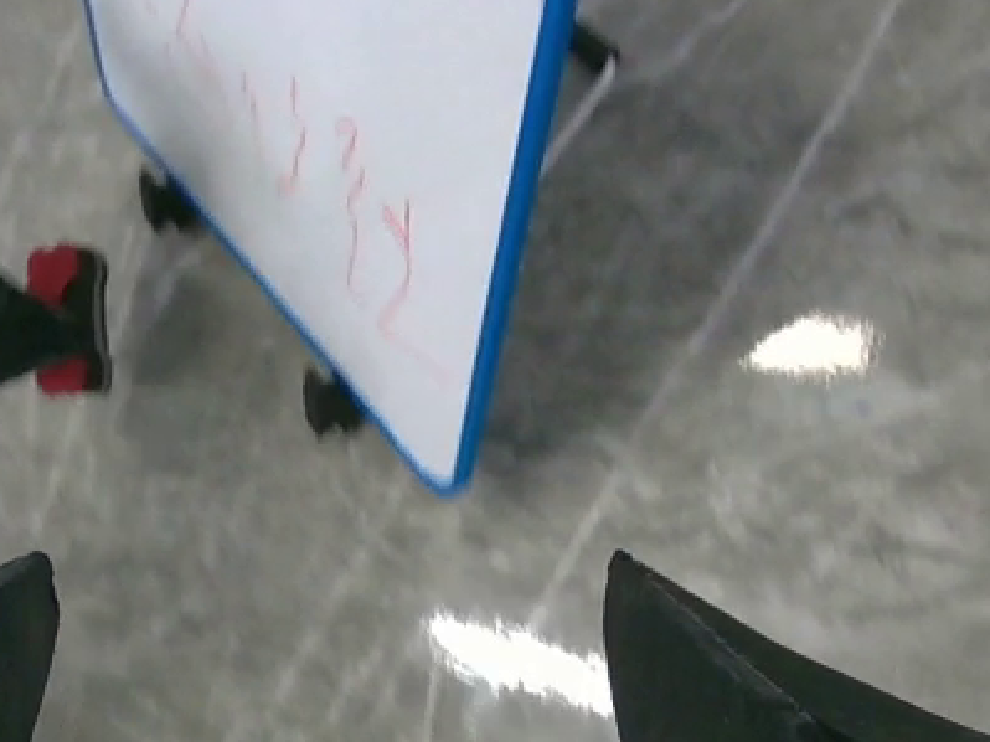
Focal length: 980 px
### how much further forward from the fingertips to the board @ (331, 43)
Use millimetres.
Roughly 191 mm.

